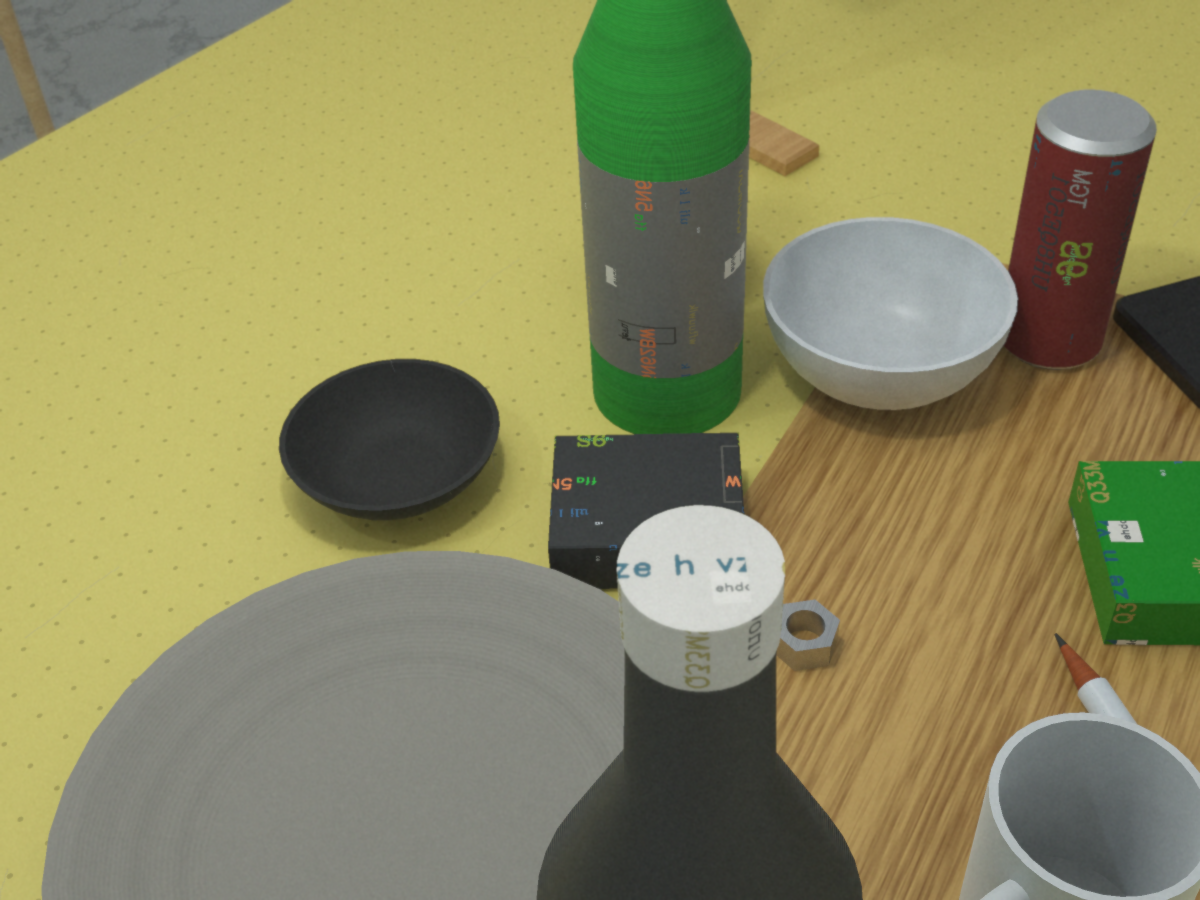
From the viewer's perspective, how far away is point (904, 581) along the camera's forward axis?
0.651m

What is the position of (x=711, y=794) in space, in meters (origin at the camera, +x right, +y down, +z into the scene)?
(0.022, 0.067, 0.287)

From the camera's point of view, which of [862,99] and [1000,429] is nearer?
[1000,429]

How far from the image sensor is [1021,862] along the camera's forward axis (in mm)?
452

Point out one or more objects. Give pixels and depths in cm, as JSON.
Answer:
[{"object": "box", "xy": [631, 492], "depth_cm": 65.8}, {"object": "bowl", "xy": [390, 438], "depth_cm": 72.8}]

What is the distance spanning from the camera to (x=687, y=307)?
66.9cm

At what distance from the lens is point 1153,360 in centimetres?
74.5

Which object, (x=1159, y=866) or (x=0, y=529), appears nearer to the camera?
(x=1159, y=866)

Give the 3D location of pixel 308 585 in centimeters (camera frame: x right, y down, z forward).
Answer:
(-12.6, 5.9, 63.5)

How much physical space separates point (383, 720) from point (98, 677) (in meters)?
0.131

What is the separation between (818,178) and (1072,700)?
39.1 centimetres

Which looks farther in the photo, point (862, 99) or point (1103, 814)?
point (862, 99)

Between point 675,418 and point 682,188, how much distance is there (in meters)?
0.133

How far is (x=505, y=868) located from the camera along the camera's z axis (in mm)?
553

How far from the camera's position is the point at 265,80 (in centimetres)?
99.4

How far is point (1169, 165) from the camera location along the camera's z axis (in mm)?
876

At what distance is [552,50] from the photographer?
1.007 meters

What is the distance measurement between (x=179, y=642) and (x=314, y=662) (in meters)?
0.056
